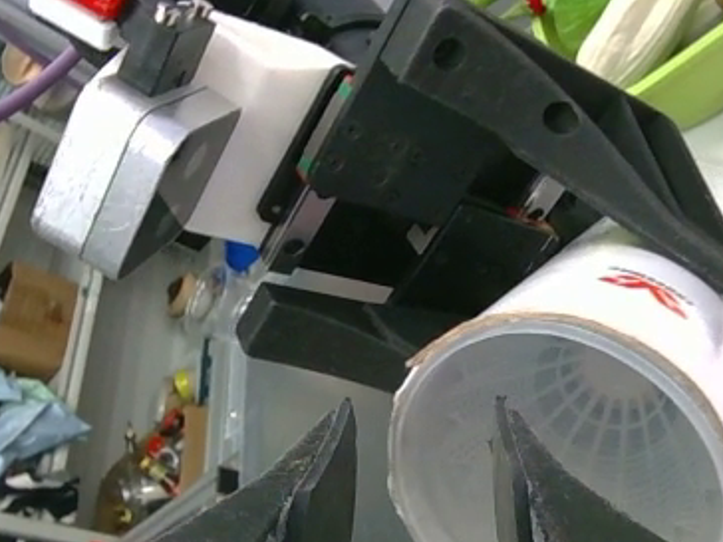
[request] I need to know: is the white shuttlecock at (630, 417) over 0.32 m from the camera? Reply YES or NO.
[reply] NO
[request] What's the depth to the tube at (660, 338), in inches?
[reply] 5.3
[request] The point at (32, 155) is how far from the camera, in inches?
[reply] 108.7
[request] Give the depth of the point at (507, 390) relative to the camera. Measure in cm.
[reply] 17.3
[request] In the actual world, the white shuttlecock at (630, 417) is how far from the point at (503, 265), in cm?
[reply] 8.3
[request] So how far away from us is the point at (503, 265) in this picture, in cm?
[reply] 25.8
